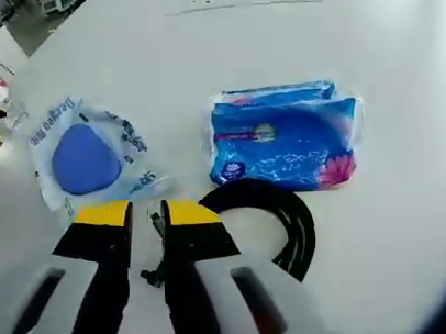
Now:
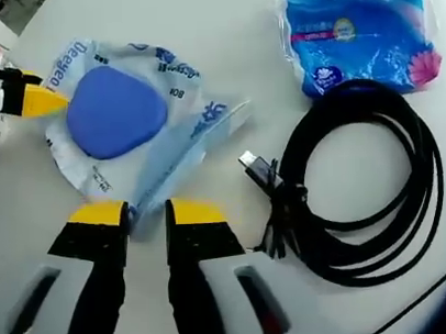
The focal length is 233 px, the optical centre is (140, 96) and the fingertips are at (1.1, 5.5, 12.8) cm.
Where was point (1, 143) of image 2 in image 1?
out of view
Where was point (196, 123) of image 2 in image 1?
[135, 184]
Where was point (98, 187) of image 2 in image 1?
[67, 214]
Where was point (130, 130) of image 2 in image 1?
[94, 178]
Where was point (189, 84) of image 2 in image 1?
[137, 155]
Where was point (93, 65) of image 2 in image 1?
[77, 121]
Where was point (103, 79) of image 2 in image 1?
[82, 135]
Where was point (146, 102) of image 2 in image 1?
[107, 161]
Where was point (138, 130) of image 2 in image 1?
[99, 179]
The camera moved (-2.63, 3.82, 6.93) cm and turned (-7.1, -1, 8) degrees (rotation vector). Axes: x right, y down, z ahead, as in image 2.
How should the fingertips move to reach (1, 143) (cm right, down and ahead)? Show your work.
In image 1: out of view, so can't triangulate
Depth by eye ≈ 27.1 cm
Right of the camera ≈ -18.9 cm
Down from the camera ≈ 6.4 cm
From the fingertips = (right, down, depth) − fingertips = (-18.9, 6.4, 27.1) − (1.1, 5.5, 12.8) = (-20.0, 0.9, 14.3) cm
Between the fingers? no
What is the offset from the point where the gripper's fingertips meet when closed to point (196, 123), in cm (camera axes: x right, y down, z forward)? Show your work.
In image 1: (135, 184)
Lens distortion: small
Corrected for the turn = (135, 184) rotated by (7.1, 1, -8) degrees = (149, 152)
Shift in x = 149 − 196 = -47 px
Pixels from centre = 149 − 140 = 9 px
Depth = (focal length × move right − pixels from centre × move ahead) ÷ shift = (233 × (-2.63) − 9 × 6.93) ÷ (-47) = (-612.79 − 62.37) ÷ (-47) = -675.16 ÷ (-47) = 14.4 cm
Right of the camera = (x − centre x) × depth ÷ focal length = (196 − 140) × 14.4 ÷ 233 = 3.5 cm
Down from the camera = (y − centre y) × depth ÷ focal length = (123 − 96) × 14.4 ÷ 233 = 1.7 cm
From the fingertips = (right, down, depth) − fingertips = (3.5, 1.7, 14.4) − (1.1, 5.5, 12.8) = (2.4, -3.8, 1.6) cm
Between the fingers? no
